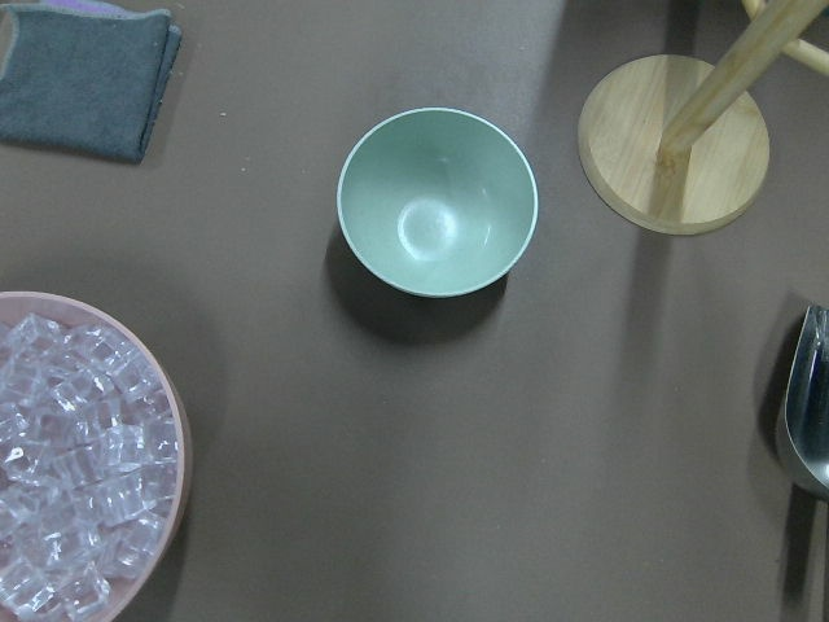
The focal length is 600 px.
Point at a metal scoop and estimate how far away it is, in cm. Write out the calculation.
Pixel: (805, 420)
Endpoints: (802, 325), (802, 487)
Size in the image = 487 - 325 = 162 px
Physical size ≈ 11.1 cm
Distance = focal length * physical size / size in the image = 600 * 11.1 / 162 = 41.1 cm
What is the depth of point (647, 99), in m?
0.473
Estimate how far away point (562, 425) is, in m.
0.424
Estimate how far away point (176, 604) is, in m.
0.390
